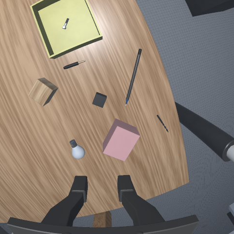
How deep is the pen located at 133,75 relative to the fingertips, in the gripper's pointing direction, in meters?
0.284 meters

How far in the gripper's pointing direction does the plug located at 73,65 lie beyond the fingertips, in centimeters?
28.5 centimeters

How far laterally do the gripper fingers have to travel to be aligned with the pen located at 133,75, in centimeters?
7.8 centimeters to the right

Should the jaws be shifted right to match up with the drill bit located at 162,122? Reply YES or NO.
YES

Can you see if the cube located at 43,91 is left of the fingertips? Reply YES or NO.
YES

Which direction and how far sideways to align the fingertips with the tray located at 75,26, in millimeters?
62 millimeters to the left

